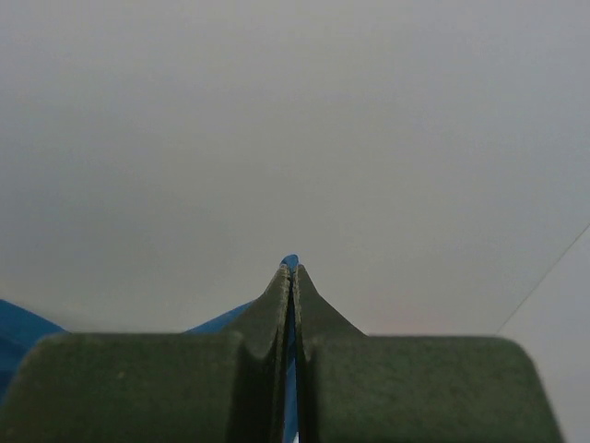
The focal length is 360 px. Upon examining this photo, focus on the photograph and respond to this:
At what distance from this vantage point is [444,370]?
3.2 centimetres

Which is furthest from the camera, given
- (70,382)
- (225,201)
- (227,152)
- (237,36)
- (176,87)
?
(225,201)

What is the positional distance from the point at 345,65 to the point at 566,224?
1.087 ft

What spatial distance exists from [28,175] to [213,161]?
0.824ft

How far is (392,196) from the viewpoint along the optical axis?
1.424 feet

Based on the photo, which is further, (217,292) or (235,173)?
(217,292)

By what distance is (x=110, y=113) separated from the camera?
401 millimetres

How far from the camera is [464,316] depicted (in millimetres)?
553

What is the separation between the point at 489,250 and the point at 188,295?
0.446 meters

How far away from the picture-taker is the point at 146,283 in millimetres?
571

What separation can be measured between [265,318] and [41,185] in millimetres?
508

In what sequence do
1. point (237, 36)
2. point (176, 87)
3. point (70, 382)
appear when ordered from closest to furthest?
point (70, 382) → point (237, 36) → point (176, 87)

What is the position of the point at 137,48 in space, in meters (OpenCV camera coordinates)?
(-0.157, -0.176, 0.356)

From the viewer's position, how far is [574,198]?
41.3 cm

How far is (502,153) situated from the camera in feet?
1.276

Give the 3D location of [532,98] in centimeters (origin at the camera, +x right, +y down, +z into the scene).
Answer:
(23.4, -12.5, 35.3)

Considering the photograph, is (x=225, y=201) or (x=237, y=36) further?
(x=225, y=201)

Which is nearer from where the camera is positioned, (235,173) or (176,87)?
(176,87)

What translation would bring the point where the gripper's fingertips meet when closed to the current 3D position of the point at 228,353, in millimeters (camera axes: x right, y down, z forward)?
(-5, -6, -113)

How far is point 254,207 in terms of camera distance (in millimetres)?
461

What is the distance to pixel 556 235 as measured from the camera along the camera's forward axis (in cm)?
44.5

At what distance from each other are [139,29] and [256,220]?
24.3 cm

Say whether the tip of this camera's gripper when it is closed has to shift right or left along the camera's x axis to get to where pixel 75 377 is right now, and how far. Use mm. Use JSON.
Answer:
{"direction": "left", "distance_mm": 18}

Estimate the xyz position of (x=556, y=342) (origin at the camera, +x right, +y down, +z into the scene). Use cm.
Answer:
(33.1, 14.8, 45.3)

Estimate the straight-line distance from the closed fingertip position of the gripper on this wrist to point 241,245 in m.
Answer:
0.363

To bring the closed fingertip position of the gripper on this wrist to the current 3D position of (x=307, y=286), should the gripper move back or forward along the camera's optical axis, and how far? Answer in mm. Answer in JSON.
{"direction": "back", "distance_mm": 33}

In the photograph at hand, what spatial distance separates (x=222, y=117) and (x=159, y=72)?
0.076 meters
